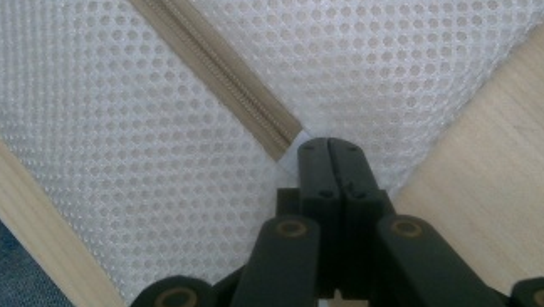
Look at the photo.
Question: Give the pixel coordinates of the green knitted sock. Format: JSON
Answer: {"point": null}

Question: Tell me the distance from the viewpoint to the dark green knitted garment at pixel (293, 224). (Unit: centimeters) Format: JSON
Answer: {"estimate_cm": null}

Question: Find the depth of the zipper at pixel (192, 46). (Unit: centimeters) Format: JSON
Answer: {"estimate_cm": 11.4}

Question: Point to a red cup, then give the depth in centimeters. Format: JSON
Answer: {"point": null, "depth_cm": null}

